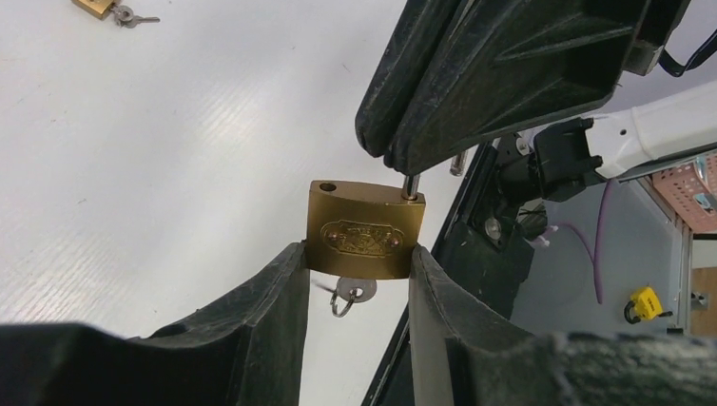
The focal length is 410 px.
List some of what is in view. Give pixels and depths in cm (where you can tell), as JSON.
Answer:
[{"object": "table", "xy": [157, 164], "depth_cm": 36.0}, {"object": "key", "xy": [352, 290]}, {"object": "shackle", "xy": [409, 184]}]

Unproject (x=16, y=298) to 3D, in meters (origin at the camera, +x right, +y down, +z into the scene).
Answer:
(-0.235, 0.066, 0.291)

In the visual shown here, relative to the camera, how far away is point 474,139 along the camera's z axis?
12.1 centimetres

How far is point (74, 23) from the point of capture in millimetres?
355

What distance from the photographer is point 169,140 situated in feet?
1.22

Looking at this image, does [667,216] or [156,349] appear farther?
[667,216]

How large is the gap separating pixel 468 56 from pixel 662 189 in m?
0.98

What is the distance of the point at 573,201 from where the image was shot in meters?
0.68

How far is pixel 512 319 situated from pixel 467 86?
49.8cm

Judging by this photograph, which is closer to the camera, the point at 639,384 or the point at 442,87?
the point at 639,384

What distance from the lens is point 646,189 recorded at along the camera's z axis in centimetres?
83.5

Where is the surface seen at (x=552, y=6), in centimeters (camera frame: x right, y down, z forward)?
(5.4, -5.5, 11.2)

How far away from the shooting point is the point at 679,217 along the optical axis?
88.2 cm

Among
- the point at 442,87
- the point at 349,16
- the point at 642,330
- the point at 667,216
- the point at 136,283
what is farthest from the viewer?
the point at 667,216

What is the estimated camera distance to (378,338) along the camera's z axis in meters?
0.43

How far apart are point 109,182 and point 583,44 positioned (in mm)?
347

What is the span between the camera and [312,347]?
1.276 ft

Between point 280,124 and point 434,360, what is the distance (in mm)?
386
